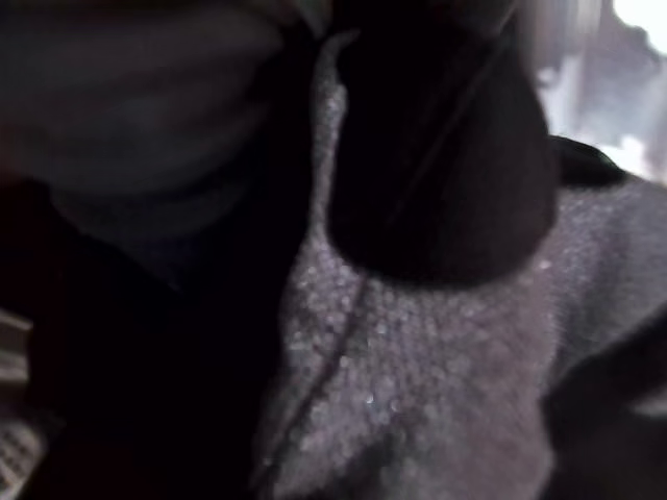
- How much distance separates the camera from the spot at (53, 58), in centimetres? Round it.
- I'd say 7 cm.
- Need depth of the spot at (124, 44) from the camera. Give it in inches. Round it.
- Depth: 3 in.
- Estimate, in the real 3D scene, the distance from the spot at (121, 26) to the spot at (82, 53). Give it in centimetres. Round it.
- 1 cm
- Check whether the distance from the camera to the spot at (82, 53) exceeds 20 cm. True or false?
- false
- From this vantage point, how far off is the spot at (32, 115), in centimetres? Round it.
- It's about 8 cm away.
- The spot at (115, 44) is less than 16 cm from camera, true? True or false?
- true
